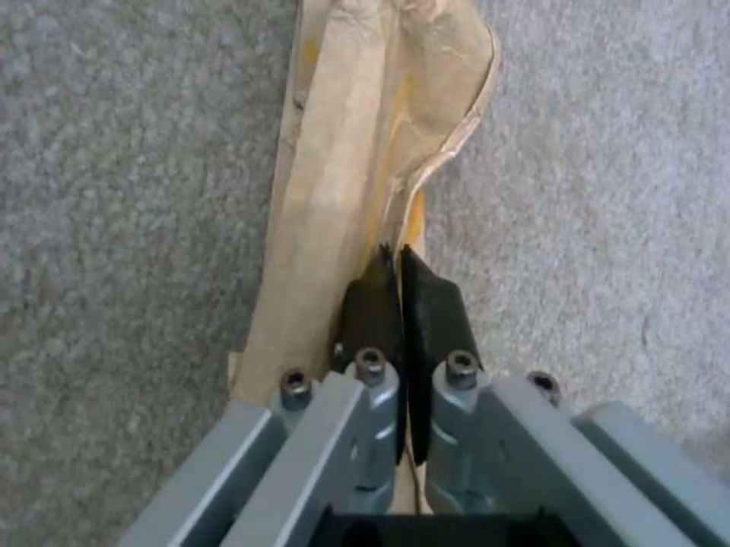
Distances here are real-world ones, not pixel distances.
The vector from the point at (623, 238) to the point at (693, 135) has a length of 7.0 cm.
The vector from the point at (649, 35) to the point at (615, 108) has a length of 3.5 cm.
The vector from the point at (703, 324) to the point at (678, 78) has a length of 11.8 cm.
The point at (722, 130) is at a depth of 22.8 cm.
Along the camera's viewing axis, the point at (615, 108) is 18.7 cm out.
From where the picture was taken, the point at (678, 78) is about 20.3 cm away.
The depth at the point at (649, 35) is 19.0 cm.
